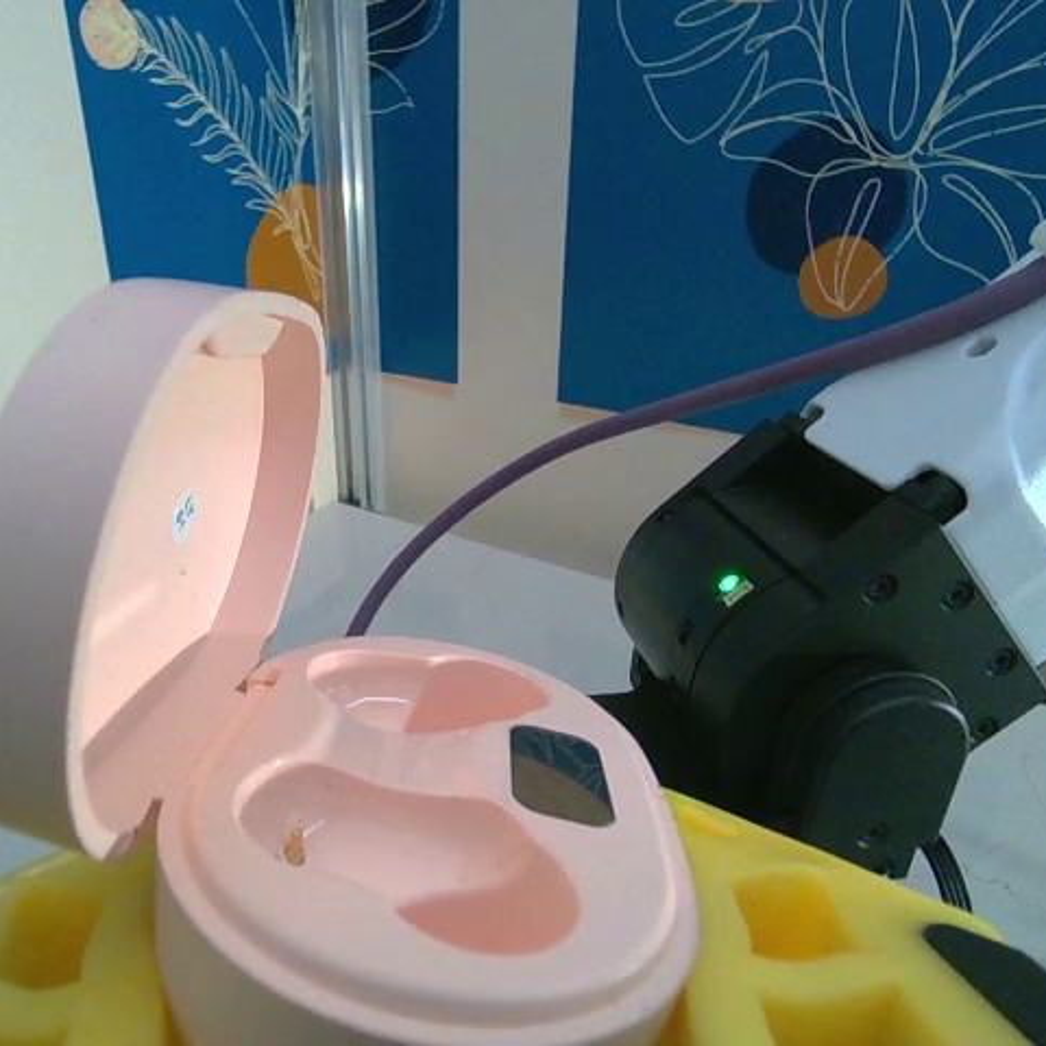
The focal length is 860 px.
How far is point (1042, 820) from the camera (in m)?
0.49
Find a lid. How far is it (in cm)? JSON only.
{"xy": [138, 408], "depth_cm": 5.1}
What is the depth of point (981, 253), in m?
0.58
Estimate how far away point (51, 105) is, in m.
0.60
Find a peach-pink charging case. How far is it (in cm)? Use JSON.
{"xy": [395, 866], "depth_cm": 6.4}
